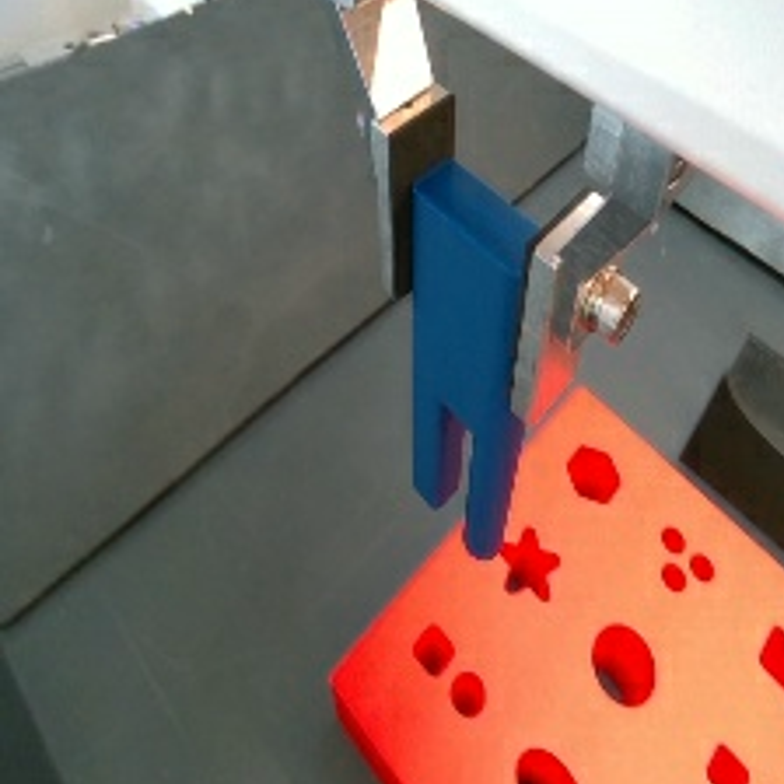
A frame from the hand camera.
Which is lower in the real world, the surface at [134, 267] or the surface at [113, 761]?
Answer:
surface at [113, 761]
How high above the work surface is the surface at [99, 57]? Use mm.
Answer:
156
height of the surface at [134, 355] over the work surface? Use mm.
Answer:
57
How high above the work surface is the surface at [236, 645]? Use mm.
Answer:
0
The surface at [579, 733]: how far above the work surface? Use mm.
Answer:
49
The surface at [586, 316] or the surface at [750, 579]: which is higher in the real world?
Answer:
surface at [586, 316]
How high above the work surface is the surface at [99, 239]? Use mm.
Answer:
100
